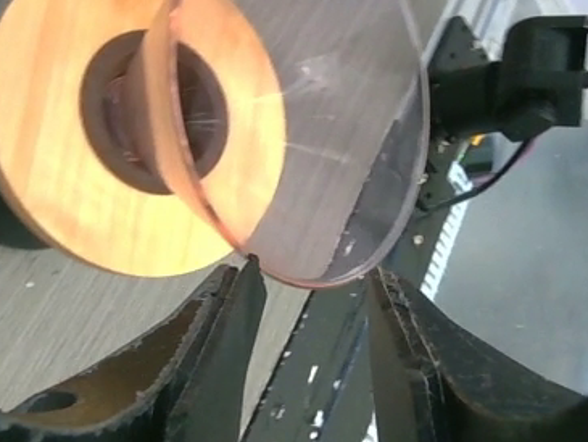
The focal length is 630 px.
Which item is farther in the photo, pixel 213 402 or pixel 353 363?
pixel 353 363

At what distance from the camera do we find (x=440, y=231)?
579 mm

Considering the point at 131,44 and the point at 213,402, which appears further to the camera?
the point at 131,44

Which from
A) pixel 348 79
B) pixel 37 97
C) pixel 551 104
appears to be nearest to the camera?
pixel 37 97

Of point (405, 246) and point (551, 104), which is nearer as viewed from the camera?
point (551, 104)

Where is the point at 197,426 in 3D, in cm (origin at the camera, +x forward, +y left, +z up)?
(8.4, 1.3, -2.7)

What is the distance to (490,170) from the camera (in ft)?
2.12

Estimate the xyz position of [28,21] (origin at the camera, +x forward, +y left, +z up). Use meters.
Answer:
(0.204, 0.085, 0.064)

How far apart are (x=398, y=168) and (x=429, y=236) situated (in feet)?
1.22

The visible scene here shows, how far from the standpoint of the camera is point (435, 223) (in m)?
0.57

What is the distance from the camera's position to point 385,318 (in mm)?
111

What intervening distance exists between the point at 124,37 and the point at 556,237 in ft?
2.08

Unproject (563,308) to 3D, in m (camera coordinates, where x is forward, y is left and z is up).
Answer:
(0.731, -0.317, -0.103)

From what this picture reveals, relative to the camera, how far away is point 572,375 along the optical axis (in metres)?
0.74

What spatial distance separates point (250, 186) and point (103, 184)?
61mm

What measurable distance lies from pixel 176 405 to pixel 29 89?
0.16 metres

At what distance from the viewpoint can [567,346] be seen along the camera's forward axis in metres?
0.73

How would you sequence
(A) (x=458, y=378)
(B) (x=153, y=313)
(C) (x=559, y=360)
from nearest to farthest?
(A) (x=458, y=378)
(B) (x=153, y=313)
(C) (x=559, y=360)

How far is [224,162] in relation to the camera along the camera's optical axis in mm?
251

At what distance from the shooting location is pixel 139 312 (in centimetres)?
38.1

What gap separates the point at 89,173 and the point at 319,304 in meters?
0.29

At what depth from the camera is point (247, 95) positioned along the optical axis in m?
0.26

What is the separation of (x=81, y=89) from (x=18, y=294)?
16.3 centimetres
